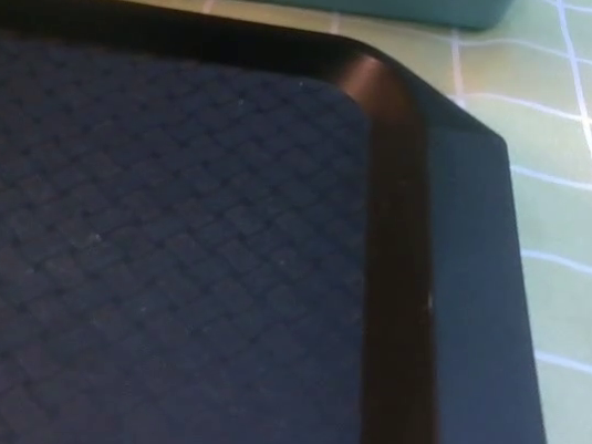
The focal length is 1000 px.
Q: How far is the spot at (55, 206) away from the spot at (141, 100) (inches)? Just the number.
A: 2.2
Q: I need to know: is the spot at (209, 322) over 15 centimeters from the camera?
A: Yes
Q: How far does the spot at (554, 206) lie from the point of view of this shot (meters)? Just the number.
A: 0.320
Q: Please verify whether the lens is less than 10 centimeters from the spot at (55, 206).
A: No
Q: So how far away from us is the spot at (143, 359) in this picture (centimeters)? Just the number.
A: 25.7
